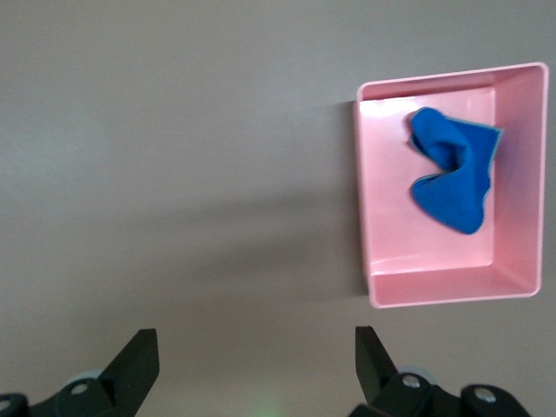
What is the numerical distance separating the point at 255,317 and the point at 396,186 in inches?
13.51

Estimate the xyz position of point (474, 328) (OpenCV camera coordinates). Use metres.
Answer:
(0.353, 0.215, 0.603)

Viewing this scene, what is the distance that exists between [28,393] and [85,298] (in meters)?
0.25

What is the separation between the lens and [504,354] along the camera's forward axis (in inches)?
23.97

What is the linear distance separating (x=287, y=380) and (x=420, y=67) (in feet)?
1.98

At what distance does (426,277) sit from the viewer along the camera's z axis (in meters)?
0.57

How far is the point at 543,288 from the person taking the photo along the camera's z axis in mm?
582

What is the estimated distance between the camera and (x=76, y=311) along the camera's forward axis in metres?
0.64

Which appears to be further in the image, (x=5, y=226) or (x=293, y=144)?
(x=5, y=226)

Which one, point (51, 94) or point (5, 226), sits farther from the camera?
point (5, 226)

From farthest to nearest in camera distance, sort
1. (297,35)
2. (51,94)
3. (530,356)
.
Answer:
1. (530,356)
2. (51,94)
3. (297,35)

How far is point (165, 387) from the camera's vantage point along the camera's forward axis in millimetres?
660

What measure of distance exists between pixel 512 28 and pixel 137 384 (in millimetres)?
656

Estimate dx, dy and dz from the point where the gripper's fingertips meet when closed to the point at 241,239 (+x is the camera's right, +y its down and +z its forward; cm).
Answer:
(-5.8, -0.8, 43.0)

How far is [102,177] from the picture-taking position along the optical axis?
586mm

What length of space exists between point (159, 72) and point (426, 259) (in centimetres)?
55.1

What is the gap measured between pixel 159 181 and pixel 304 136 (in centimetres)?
26.1

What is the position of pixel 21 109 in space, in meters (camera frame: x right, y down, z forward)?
(-0.444, -0.172, 0.571)

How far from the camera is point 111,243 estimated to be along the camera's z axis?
1.996 ft

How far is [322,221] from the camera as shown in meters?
0.58

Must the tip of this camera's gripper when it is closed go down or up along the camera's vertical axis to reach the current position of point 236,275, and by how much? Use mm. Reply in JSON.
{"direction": "down", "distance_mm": 59}

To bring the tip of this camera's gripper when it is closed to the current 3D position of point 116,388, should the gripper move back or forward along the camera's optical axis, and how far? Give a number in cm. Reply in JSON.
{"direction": "back", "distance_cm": 5.0}

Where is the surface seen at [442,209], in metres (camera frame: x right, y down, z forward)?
(0.255, 0.000, 0.525)

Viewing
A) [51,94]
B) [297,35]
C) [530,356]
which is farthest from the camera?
[530,356]

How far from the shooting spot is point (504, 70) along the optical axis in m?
0.44

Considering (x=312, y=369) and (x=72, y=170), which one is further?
(x=312, y=369)

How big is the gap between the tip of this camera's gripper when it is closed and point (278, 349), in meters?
0.51
